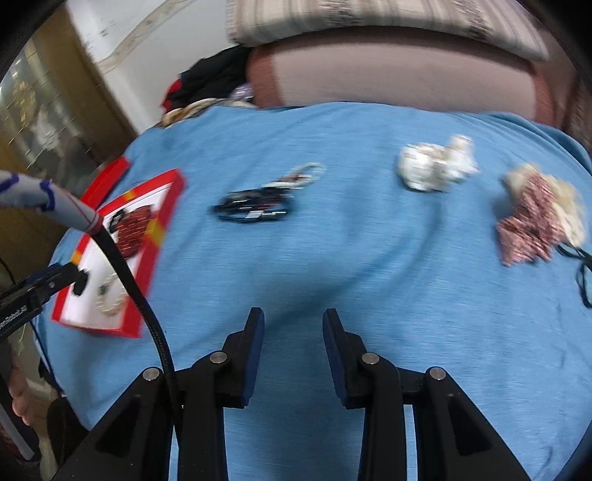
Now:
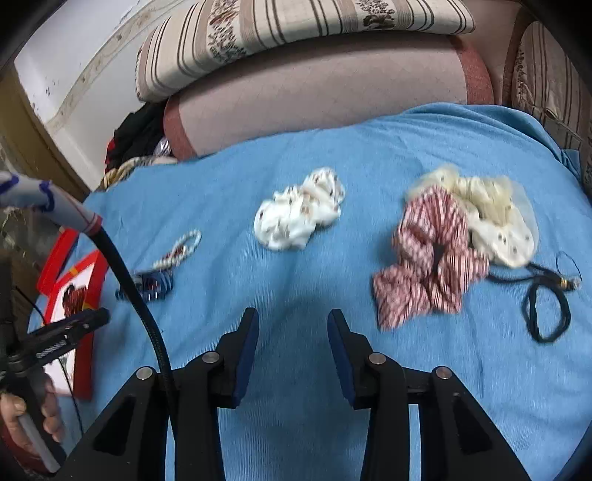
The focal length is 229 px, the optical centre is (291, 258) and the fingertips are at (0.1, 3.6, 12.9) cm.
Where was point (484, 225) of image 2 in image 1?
[559, 209]
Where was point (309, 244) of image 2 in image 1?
[449, 191]
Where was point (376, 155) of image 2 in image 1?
[475, 142]
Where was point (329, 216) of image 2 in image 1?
[472, 171]
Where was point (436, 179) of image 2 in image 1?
[528, 170]
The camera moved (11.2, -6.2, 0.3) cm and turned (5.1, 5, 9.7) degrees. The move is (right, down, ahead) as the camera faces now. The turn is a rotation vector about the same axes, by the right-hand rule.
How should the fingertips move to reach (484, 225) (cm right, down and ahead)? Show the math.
In image 1: (559, 209)
Lens distortion: too large to triangulate
Depth by eye ≈ 12.9 cm
Right of the camera ≈ 15.0 cm
Down from the camera ≈ -2.5 cm
From the fingertips = (right, down, depth) − fingertips = (15.0, -2.5, 12.9) − (0.1, 3.6, 12.9) = (14.9, -6.1, 0.0) cm
If I closed now, would that point be between the fingertips? no
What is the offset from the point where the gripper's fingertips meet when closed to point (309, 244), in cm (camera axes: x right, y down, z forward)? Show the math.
In image 1: (449, 191)
Lens distortion: too large to triangulate
Depth by eye ≈ 20.2 cm
Right of the camera = (x − centre x) × depth / focal length = (309 − 291) × 20.2 / 229 = 1.6 cm
Down from the camera = (y − centre y) × depth / focal length = (244 − 258) × 20.2 / 229 = -1.2 cm
From the fingertips = (right, down, depth) − fingertips = (1.6, -1.2, 20.2) − (0.1, 3.6, 12.9) = (1.5, -4.8, 7.3) cm
If I closed now, would that point be between the fingertips? no
